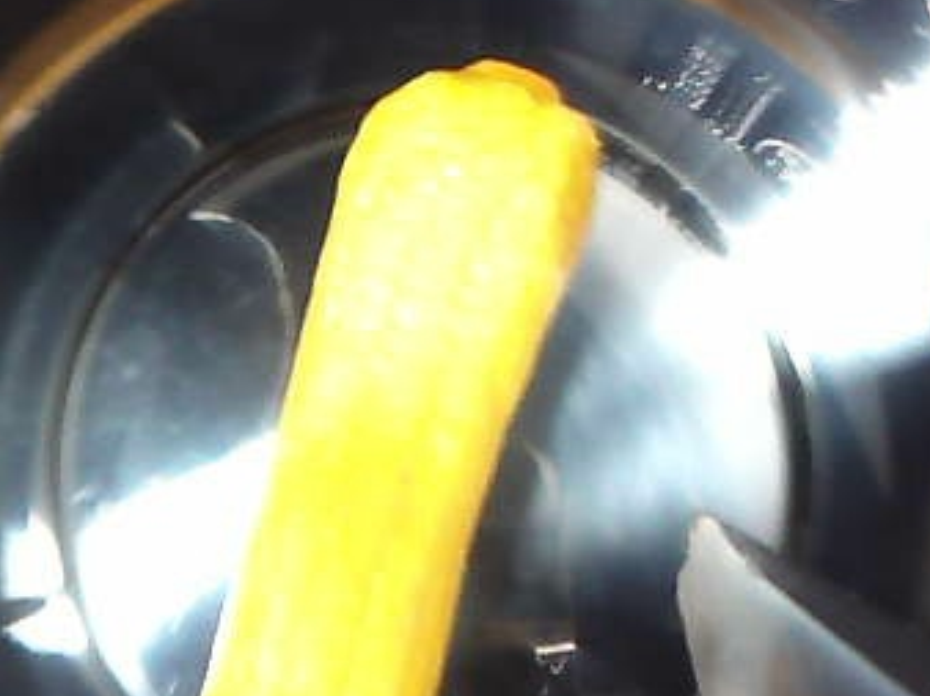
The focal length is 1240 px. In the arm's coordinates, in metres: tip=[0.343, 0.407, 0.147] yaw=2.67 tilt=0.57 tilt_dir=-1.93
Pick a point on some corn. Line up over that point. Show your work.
Corn: pixel (466, 171)
Spot straight below the gripper: (344, 546)
Gap right in the image ≈ 0.017 m
Gap up in the image ≈ 0.054 m
Image right, in the arm's axes = (cos(yaw), sin(yaw)) = (cos(2.67), sin(2.67)) = (-0.891, 0.454)
Image up, in the arm's axes = (-sin(yaw), cos(yaw)) = (-0.454, -0.891)
Move = gap right × image right + gap up × image up = 0.017 × (-0.891, 0.454) + 0.054 × (-0.454, -0.891) = (-0.040, -0.040) m
Target = tip + move = (0.343, 0.407) + (-0.040, -0.040) = (0.303, 0.367) m
Distance to move = √((-0.040)² + (-0.040)²) = 0.057 m
Lined up to begin with (within 0.02 m)? 0.057 ≥ 0.02, so no
